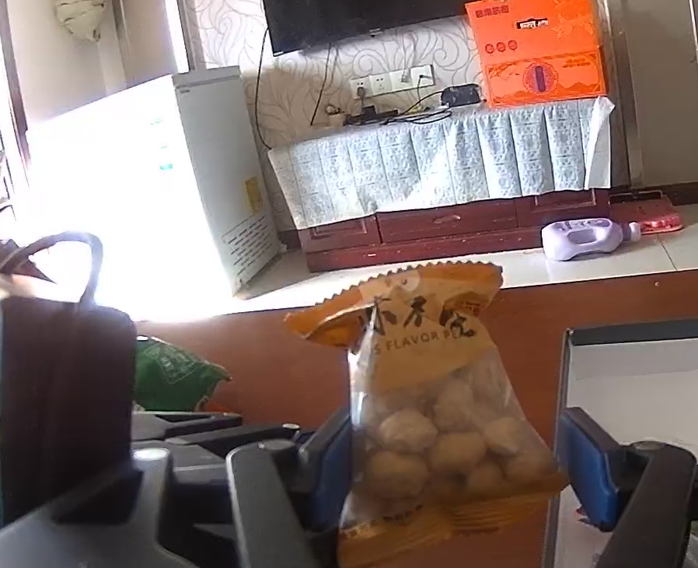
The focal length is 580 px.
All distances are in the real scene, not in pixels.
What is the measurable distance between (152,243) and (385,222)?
983mm

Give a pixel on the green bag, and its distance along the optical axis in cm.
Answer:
[176,372], 50.8 cm

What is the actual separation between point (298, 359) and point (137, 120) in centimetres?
188.4

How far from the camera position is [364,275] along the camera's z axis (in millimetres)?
2249

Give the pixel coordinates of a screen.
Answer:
(37, 406)

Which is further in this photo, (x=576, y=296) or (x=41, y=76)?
(x=41, y=76)

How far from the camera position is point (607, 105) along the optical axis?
1.758 metres

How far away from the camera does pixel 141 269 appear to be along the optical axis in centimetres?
242.0

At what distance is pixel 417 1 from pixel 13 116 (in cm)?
190.2

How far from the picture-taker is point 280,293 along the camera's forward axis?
229.4 cm

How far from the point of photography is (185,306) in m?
2.400

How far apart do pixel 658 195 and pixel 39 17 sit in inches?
121.27

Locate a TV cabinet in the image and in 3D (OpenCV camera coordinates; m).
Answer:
[449,173], at (0.364, -0.406, 2.080)

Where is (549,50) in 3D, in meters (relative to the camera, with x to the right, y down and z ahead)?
(0.657, -0.805, 1.775)

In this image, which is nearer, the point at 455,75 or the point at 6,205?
the point at 6,205

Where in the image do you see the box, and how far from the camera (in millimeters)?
[682, 383], 339 millimeters

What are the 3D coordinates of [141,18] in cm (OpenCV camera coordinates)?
(-115.9, -137.5, 270.1)

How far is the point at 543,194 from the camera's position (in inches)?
78.50

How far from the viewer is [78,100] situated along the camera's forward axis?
8.908 ft

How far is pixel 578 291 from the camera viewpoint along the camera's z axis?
0.547m

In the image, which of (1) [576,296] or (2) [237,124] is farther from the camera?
(2) [237,124]
